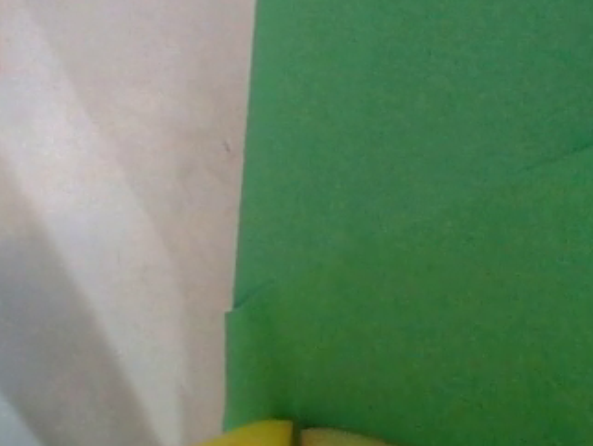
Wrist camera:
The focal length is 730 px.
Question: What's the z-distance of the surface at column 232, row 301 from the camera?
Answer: roughly 90 millimetres

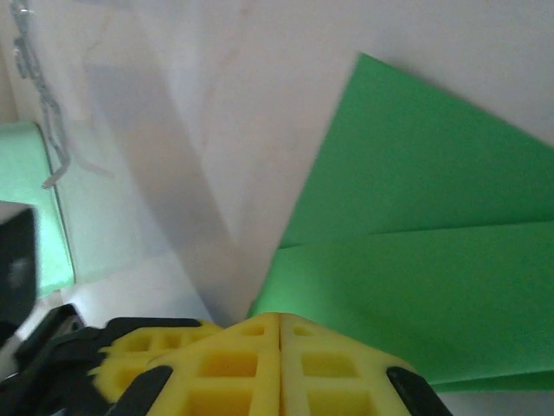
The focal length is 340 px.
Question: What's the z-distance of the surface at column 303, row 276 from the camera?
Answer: roughly 110 millimetres

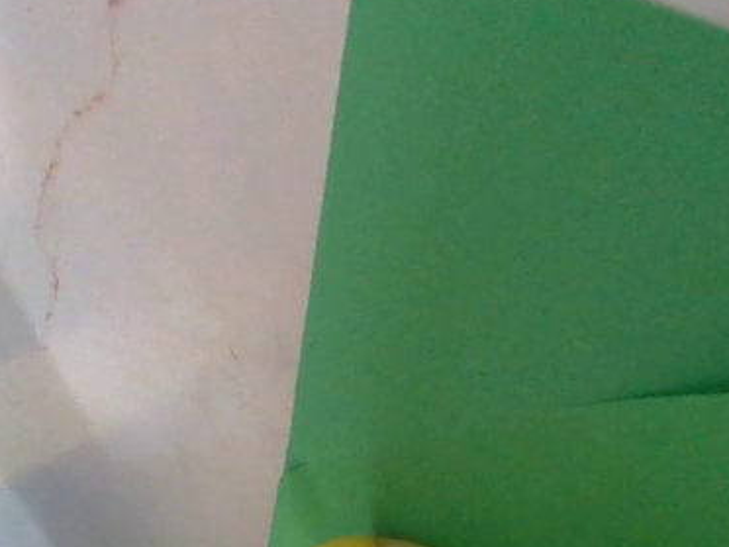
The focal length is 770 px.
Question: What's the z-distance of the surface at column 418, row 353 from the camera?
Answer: roughly 74 millimetres

